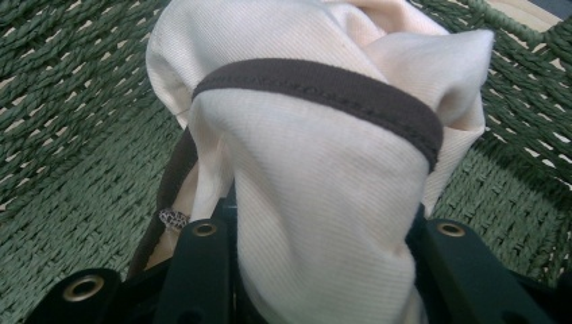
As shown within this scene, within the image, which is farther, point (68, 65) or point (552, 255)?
point (552, 255)

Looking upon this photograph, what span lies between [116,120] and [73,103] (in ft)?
0.115

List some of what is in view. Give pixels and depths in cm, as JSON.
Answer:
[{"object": "cream cloth", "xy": [317, 177], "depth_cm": 5.8}]

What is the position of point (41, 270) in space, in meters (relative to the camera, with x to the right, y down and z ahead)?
(-0.129, 0.058, 0.154)

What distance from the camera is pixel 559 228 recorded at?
0.579 ft

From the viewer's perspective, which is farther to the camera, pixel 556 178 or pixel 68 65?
pixel 556 178

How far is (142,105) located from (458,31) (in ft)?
0.642

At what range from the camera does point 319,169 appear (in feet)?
0.190

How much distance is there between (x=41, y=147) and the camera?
15.3 centimetres

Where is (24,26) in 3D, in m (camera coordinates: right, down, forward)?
(-0.102, -0.053, 0.114)

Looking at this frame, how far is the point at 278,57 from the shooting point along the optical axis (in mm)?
69

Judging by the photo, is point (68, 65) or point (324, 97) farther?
point (68, 65)

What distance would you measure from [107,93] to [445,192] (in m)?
0.209

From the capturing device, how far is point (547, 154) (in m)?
0.178

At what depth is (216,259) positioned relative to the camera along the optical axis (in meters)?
0.064

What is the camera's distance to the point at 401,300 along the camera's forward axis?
6.0 centimetres

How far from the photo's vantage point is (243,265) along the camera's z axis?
67 mm

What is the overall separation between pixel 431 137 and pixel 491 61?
143 mm
